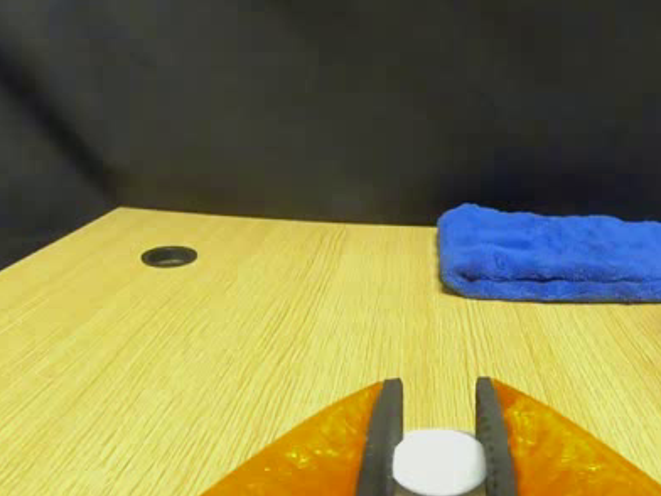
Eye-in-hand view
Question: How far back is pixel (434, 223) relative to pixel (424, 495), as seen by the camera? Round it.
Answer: 0.53 m.

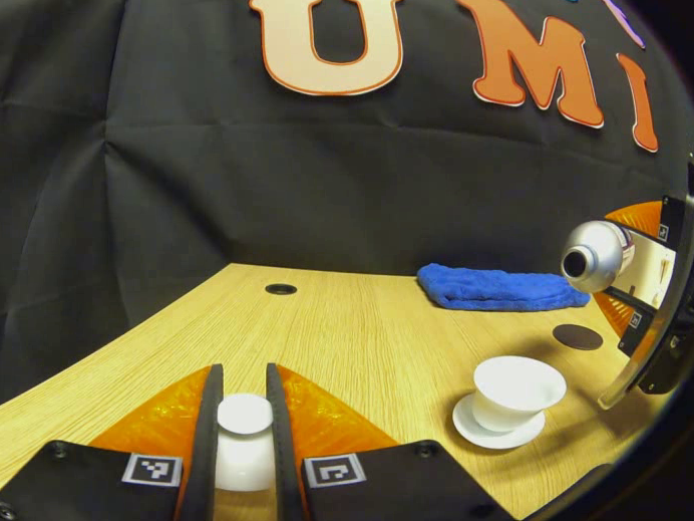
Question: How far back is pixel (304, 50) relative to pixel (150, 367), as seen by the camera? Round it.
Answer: 0.27 m.

